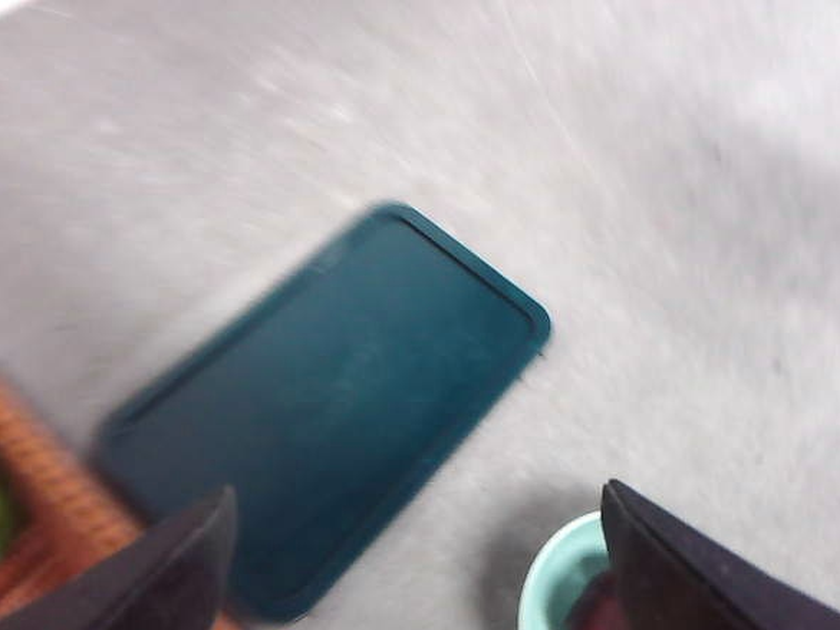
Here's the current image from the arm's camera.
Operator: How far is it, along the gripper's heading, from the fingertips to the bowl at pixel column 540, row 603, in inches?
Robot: 7.2 inches forward.
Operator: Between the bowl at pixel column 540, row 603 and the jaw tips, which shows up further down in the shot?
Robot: In the shot, the bowl at pixel column 540, row 603 appears further down.
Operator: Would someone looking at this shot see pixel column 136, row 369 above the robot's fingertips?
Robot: Yes.
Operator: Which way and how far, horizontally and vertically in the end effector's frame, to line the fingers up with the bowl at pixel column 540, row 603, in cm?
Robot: Shift 6.5 centimetres to the right and 19.0 centimetres down.
